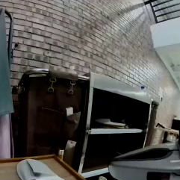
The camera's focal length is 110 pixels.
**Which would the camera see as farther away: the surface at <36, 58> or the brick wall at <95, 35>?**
brick wall at <95, 35>

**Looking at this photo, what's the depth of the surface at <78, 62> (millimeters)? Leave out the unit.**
1205

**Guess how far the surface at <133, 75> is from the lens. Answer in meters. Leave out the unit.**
2.018

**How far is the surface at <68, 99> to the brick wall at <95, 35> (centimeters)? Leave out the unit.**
113.1

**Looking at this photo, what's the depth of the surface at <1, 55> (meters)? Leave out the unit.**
0.346

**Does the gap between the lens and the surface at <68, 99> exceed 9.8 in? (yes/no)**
yes

